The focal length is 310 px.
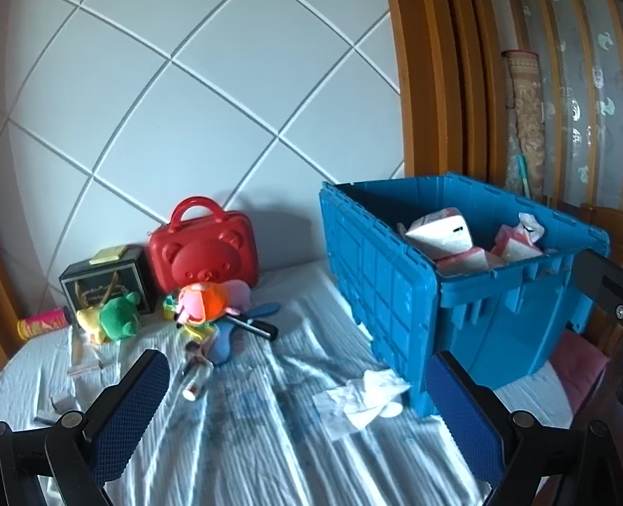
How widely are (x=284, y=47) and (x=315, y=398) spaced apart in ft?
3.073

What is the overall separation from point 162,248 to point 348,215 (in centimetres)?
49.1

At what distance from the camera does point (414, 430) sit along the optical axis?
1.399 feet

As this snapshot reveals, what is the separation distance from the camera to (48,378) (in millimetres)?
535

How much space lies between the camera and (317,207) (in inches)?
40.35

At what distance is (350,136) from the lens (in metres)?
0.978

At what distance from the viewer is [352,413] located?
47.2cm

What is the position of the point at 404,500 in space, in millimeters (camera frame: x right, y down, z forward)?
(132, 335, 314)

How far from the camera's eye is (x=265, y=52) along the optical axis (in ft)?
2.609

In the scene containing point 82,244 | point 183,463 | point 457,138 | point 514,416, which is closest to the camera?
point 514,416

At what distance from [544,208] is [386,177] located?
64.0 centimetres

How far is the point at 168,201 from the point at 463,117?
1042 mm

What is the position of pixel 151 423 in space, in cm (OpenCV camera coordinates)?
(-29.3, 31.4, 46.1)

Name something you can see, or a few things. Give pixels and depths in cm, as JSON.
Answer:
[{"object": "blue plastic crate", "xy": [411, 290], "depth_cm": 33.0}, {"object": "black box", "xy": [108, 278], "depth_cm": 73.6}, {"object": "crumpled white wrapper", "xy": [363, 397], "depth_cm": 49.6}, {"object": "green plush", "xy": [116, 318], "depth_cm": 66.6}, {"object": "yellow-pink tube", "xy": [42, 323], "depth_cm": 69.2}, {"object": "striped pale blue sheet", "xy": [253, 473], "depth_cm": 37.9}]

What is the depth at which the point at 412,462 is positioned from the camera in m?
0.371

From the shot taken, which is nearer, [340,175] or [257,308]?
[257,308]

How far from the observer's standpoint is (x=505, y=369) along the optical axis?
1.425 ft

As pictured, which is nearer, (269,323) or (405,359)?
(405,359)
